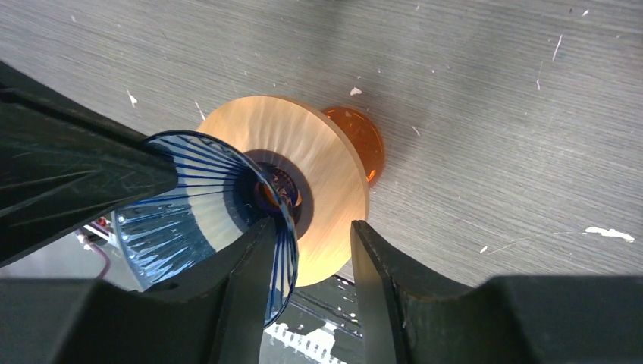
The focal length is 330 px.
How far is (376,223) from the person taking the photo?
328 mm

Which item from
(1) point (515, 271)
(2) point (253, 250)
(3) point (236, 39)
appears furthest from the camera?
(3) point (236, 39)

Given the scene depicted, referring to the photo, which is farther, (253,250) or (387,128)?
(387,128)

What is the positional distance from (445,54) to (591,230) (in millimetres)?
184

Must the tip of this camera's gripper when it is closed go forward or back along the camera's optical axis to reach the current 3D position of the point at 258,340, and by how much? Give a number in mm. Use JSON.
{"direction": "back", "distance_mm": 45}

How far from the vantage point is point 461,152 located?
0.919 feet

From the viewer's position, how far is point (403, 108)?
0.287 metres

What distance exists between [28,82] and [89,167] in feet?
0.109

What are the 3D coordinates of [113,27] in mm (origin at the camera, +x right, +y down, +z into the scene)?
(-238, -185, 378)

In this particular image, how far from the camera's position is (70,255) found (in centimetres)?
54.6

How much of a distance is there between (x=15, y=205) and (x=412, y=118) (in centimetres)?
26.5

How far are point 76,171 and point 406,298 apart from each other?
0.126 m

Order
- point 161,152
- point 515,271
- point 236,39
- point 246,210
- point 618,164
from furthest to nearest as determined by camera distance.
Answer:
1. point 236,39
2. point 515,271
3. point 618,164
4. point 246,210
5. point 161,152

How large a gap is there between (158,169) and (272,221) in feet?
0.179

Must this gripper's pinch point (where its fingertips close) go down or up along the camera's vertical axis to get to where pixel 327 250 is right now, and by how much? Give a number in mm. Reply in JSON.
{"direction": "down", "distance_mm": 19}

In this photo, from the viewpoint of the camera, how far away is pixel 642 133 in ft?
0.762

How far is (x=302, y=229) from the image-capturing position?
19.0cm

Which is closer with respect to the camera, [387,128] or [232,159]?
[232,159]

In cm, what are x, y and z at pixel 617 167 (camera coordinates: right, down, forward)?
(22.5, -1.4, 24.3)

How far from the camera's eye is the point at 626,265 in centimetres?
25.9

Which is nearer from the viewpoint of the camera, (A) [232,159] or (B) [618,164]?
(A) [232,159]

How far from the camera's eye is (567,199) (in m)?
0.261

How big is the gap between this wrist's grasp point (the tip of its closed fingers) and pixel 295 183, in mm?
41

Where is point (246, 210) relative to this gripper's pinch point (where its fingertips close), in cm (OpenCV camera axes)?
(-3.7, -0.4, 3.7)

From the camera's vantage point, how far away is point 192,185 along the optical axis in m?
0.165

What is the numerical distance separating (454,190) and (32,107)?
285 mm

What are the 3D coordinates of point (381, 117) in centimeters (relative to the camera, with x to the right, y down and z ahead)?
(5.7, -6.2, 29.6)
